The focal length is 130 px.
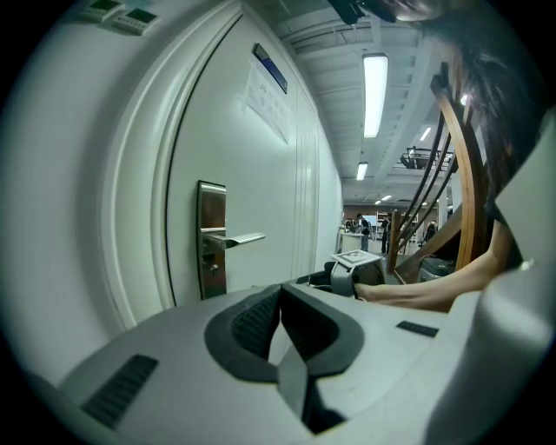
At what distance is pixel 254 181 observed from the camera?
1.288 feet

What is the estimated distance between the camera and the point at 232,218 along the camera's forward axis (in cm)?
32.8

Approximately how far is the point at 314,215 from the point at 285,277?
0.533 meters

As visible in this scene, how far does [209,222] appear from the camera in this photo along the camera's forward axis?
26.1 cm

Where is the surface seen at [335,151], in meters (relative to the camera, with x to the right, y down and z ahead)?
(1.118, -1.390, 2.308)

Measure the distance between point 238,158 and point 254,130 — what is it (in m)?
0.134

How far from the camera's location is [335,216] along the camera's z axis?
7.455 feet

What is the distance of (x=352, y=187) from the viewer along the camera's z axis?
139.24 inches

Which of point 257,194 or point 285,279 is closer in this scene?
point 257,194

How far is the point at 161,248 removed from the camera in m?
0.184

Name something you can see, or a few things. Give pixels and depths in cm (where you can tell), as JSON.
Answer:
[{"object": "wooden stair rail", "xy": [460, 166]}, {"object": "lock plate", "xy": [210, 239], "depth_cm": 26.3}]

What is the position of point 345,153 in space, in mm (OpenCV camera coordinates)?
(1421, -1472, 2471)

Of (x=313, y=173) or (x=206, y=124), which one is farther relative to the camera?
(x=313, y=173)

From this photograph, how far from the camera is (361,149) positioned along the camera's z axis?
2184 millimetres

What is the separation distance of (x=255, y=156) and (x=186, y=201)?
259mm

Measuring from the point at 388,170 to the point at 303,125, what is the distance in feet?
10.464

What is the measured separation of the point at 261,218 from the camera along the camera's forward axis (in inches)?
17.24

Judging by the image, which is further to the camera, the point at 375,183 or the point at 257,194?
the point at 375,183
